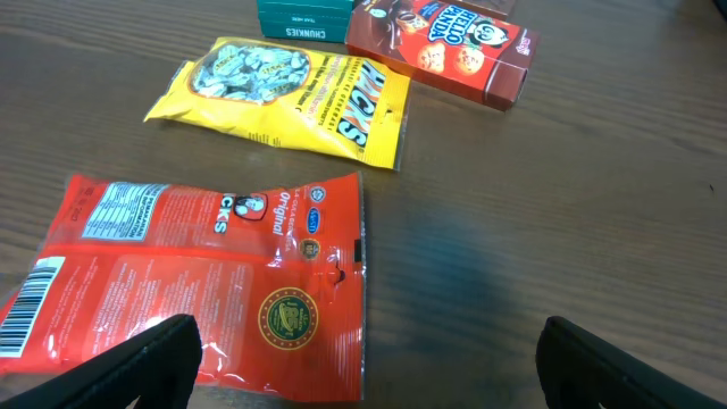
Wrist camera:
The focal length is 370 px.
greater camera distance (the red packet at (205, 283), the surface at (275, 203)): The surface at (275, 203).
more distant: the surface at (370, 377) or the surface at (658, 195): The surface at (658, 195).
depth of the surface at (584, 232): 24 centimeters.
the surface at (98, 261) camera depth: 16 centimeters.
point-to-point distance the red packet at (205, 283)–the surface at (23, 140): 19 centimeters.
